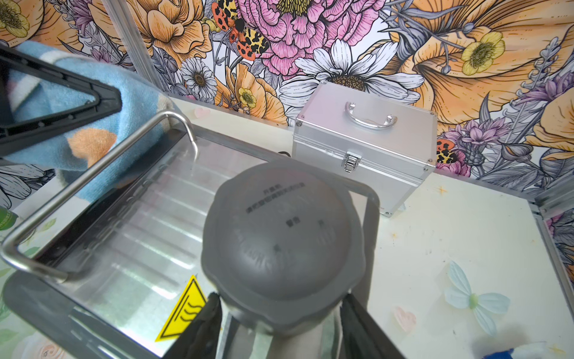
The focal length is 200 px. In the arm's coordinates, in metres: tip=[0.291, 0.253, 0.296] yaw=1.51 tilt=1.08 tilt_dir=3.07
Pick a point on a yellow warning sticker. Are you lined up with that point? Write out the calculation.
Yellow warning sticker: at (192, 299)
Spot straight below the gripper: (281, 309)
Gap right in the picture ≈ -0.051 m
Gap up in the picture ≈ 0.004 m
Picture right, in the arm's axes = (cos(yaw), sin(yaw)) = (cos(1.51), sin(1.51)) = (0.061, 0.998)
Picture up, in the arm's axes = (-sin(yaw), cos(yaw)) = (-0.998, 0.061)
Move = gap right * picture right + gap up * picture up = -0.051 * (0.061, 0.998) + 0.004 * (-0.998, 0.061) = (-0.007, -0.051) m
Goal = tip + move = (0.291, 0.253) + (-0.007, -0.051) = (0.284, 0.202) m
Length of the move = sqrt((-0.007)^2 + (-0.051)^2) = 0.051 m
Lined up (within 0.02 m)? 0.051 >= 0.02, so no
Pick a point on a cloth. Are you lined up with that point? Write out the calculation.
Cloth: at (72, 151)
Spot straight below the gripper: (281, 309)
Gap right in the picture ≈ -0.168 m
Gap up in the picture ≈ 0.099 m
Picture right, in the arm's axes = (cos(yaw), sin(yaw)) = (cos(1.51), sin(1.51)) = (0.061, 0.998)
Picture up, in the arm's axes = (-sin(yaw), cos(yaw)) = (-0.998, 0.061)
Move = gap right * picture right + gap up * picture up = -0.168 * (0.061, 0.998) + 0.099 * (-0.998, 0.061) = (-0.109, -0.162) m
Goal = tip + move = (0.291, 0.253) + (-0.109, -0.162) = (0.182, 0.091) m
Length of the move = sqrt((-0.109)^2 + (-0.162)^2) = 0.195 m
Lined up (within 0.02 m)? 0.195 >= 0.02, so no
